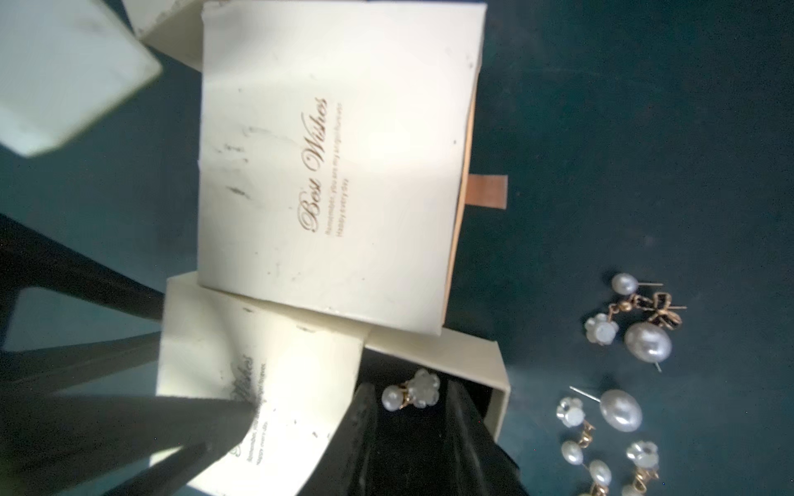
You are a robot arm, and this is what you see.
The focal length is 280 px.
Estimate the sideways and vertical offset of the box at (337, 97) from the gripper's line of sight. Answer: 0.020 metres left; 0.088 metres up.
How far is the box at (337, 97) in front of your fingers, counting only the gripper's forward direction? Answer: Around 0.035 metres.
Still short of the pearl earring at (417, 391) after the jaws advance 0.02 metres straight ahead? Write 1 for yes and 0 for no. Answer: 0
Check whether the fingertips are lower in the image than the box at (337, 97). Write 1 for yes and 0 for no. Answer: 1.
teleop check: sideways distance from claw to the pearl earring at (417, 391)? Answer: 0.006 metres right.
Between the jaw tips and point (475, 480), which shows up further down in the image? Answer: Point (475, 480).
